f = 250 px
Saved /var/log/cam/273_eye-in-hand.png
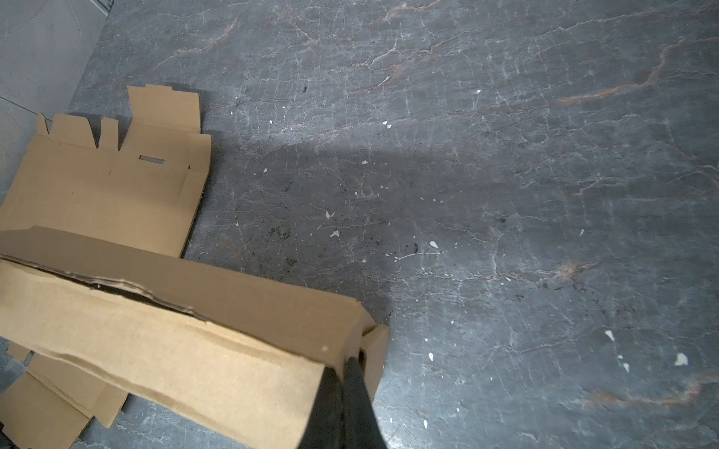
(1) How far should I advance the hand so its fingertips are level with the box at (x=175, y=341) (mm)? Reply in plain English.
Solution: 28 mm or so.
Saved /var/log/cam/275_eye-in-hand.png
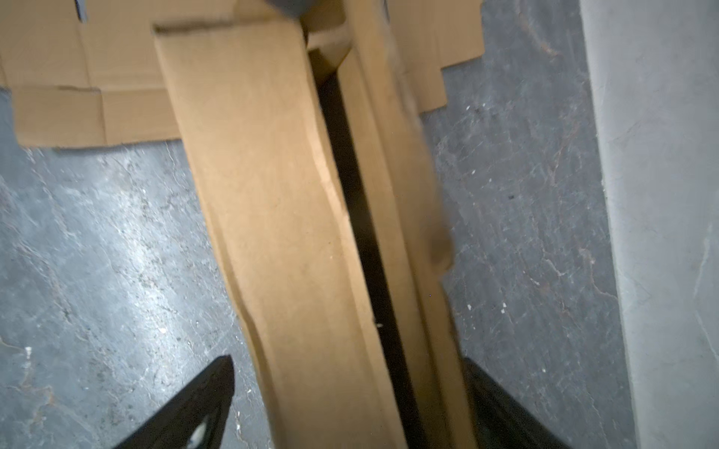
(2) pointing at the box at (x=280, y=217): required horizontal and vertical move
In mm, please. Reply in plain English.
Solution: Shift it 21 mm left and 50 mm up.
